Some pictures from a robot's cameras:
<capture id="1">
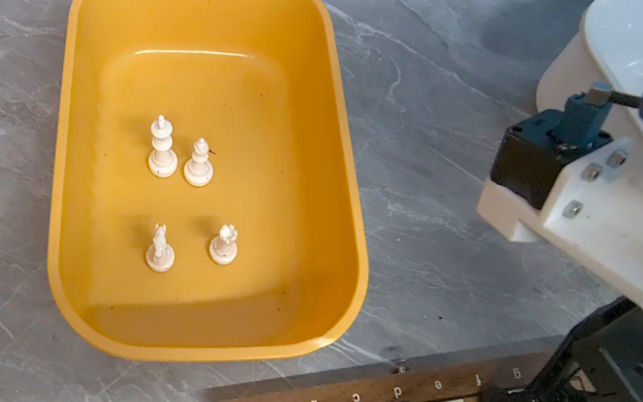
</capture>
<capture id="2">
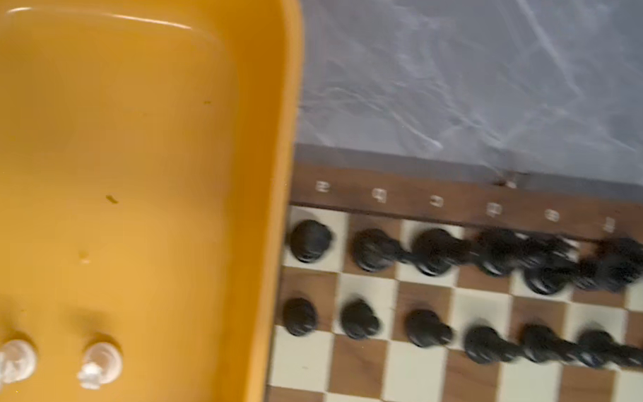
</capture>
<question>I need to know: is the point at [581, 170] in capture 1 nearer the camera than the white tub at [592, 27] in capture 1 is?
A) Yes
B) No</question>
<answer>A</answer>
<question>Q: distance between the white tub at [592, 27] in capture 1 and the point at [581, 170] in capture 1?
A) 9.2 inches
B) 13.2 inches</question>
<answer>A</answer>
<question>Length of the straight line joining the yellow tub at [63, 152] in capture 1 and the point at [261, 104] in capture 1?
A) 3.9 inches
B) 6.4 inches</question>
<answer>B</answer>
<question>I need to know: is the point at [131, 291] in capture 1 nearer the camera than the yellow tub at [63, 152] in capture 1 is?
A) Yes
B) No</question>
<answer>B</answer>
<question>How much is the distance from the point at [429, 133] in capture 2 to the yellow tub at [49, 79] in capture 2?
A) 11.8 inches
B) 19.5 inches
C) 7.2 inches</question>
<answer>C</answer>
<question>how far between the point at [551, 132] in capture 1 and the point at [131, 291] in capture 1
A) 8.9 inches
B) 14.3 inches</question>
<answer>A</answer>
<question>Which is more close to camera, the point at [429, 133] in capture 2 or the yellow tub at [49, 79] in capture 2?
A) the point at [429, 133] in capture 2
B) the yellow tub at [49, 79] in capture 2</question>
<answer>B</answer>
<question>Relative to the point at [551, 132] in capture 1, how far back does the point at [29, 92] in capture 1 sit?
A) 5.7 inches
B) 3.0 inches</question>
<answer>B</answer>
